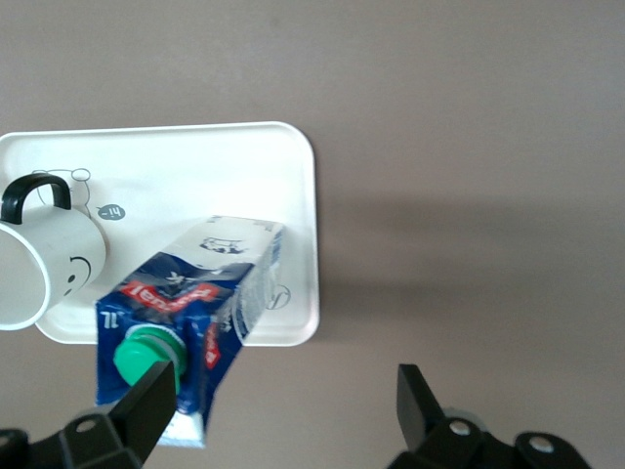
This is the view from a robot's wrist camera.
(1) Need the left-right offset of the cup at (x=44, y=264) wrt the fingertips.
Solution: From here, 7.9 in left.
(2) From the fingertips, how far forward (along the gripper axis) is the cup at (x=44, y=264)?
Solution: 5.4 in.
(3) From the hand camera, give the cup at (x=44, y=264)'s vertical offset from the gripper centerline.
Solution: 0.9 in up.
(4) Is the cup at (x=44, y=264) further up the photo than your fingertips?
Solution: Yes.
